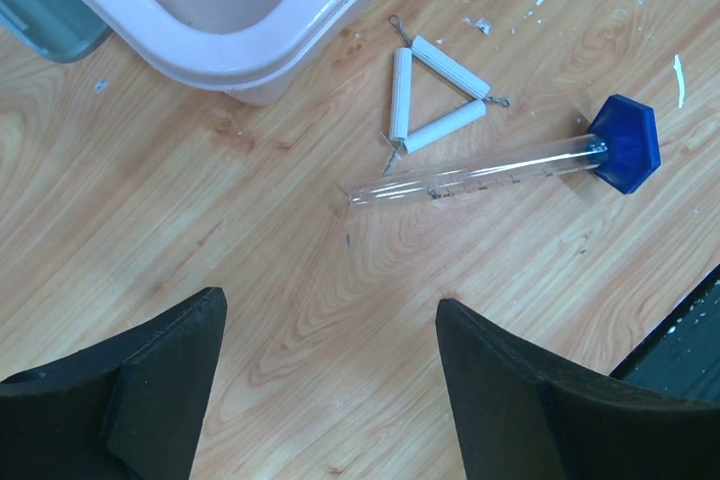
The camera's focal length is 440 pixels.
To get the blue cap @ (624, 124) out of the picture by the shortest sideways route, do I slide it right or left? right
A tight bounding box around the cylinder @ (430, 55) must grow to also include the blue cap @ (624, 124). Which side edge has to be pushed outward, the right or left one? right
